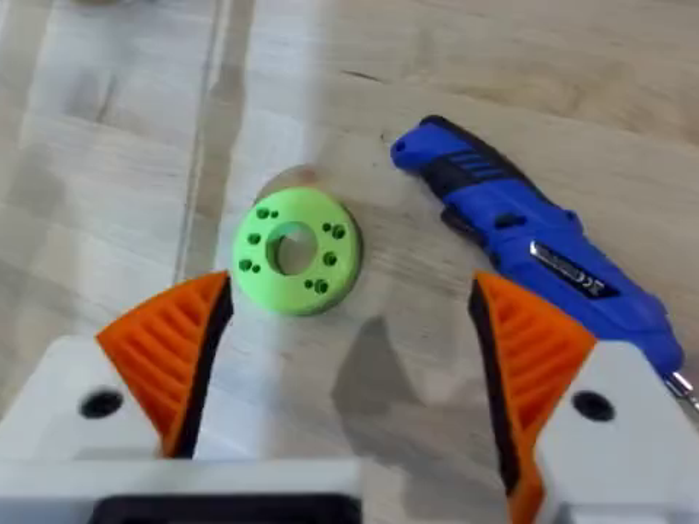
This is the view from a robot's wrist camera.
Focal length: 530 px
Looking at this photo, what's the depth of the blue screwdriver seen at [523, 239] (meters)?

0.290 meters

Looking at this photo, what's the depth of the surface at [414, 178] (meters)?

0.368 meters

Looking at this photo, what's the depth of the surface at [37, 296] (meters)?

0.430 meters

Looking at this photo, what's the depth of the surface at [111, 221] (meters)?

0.425 meters

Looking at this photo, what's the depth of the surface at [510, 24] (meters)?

0.373 meters

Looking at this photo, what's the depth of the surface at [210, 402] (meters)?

0.375 meters

